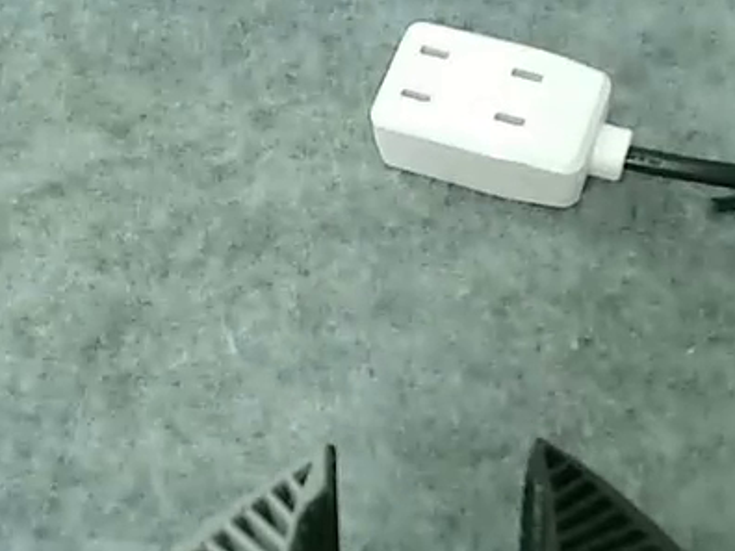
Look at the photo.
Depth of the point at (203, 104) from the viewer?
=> 22cm.
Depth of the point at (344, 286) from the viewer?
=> 19cm.
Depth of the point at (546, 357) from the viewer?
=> 18cm.
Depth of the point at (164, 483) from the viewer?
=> 17cm.
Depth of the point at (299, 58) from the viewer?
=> 22cm.
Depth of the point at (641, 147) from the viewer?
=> 19cm.
